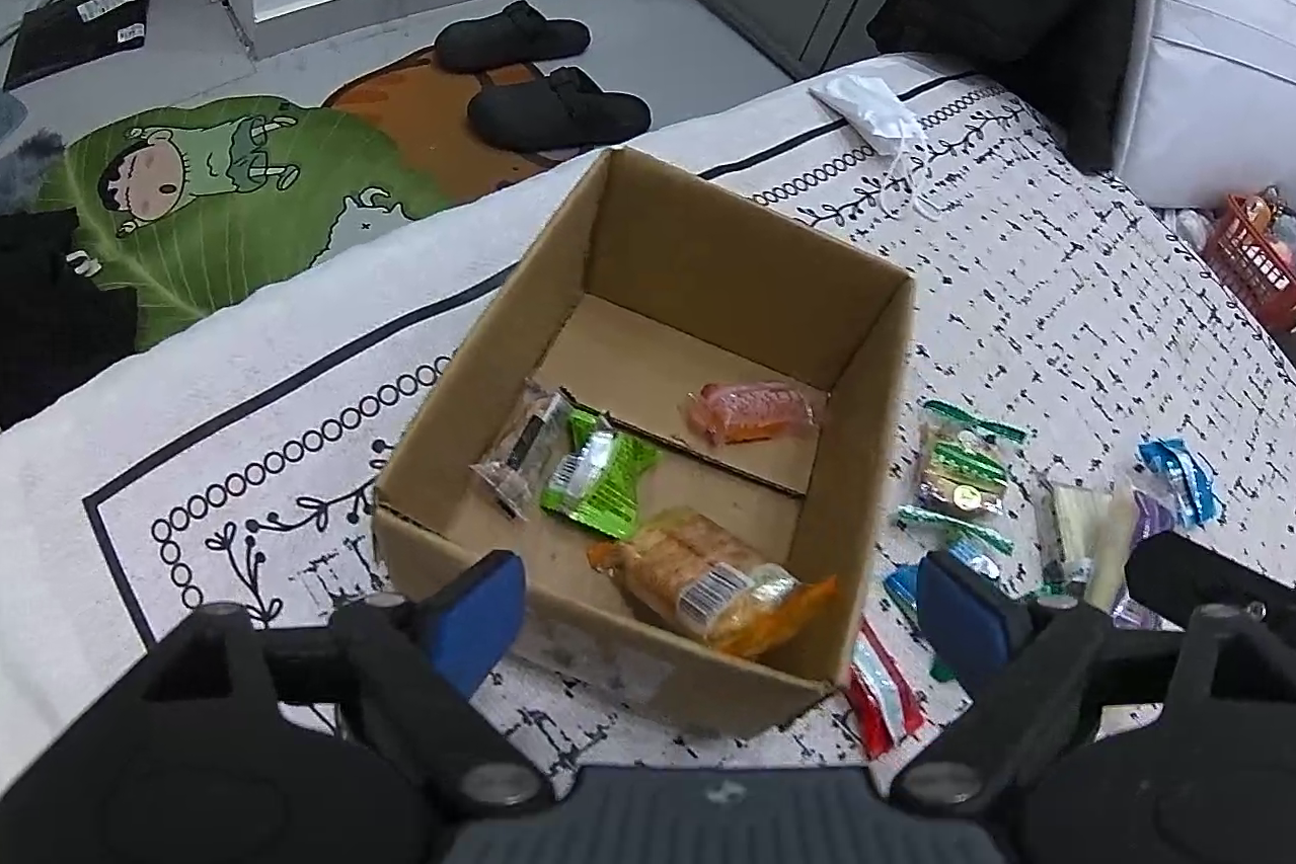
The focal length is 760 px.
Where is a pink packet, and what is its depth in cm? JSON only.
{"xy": [753, 408], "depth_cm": 34.3}
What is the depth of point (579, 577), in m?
0.29
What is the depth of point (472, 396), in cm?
26.2
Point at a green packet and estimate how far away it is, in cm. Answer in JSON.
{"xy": [593, 470], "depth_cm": 29.9}
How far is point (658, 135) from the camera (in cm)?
46.8
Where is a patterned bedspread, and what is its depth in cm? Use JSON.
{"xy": [1086, 314], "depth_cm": 49.2}
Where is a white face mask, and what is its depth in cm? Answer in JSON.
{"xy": [869, 107], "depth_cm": 49.7}
